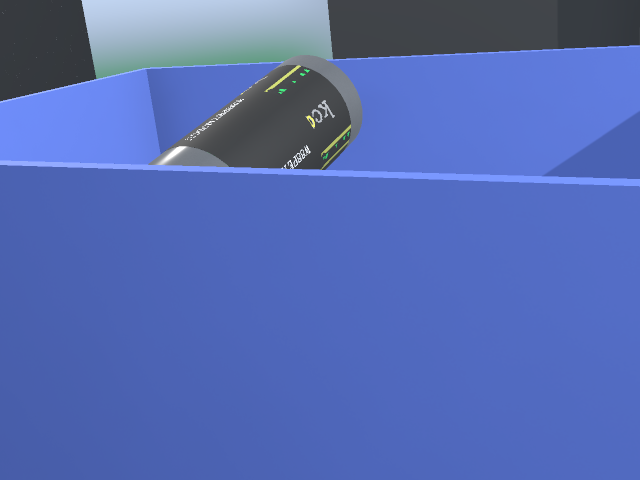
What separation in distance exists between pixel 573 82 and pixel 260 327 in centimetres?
25.9

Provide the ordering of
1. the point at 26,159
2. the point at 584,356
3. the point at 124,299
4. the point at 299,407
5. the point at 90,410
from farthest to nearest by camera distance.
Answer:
the point at 26,159 → the point at 90,410 → the point at 124,299 → the point at 299,407 → the point at 584,356

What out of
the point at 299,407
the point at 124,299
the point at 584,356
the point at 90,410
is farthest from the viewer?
the point at 90,410

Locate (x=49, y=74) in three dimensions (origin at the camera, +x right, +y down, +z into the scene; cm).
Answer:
(-75.1, -45.9, 219.3)

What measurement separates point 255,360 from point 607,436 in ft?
0.344

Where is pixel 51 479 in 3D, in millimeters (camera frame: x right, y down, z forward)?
(-109, 98, 322)

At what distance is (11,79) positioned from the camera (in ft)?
6.968

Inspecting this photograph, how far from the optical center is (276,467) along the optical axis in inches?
10.17

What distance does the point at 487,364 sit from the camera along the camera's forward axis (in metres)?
0.208

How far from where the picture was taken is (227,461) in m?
0.268

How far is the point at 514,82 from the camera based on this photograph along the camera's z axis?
43.4 centimetres

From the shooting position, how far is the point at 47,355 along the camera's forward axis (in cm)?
29.6

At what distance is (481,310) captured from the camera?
20.4 cm

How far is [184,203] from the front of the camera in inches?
9.42

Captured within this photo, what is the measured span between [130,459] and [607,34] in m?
0.456

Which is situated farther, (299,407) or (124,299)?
(124,299)

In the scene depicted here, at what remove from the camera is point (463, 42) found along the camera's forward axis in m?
0.638

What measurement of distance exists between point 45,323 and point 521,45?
0.449 meters

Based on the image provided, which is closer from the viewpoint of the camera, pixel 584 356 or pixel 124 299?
pixel 584 356

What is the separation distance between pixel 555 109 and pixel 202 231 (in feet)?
0.850

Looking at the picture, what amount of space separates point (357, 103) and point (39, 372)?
0.223m

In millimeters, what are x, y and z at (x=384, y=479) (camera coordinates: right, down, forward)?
(19, 72, 238)

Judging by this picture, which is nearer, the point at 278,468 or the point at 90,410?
the point at 278,468
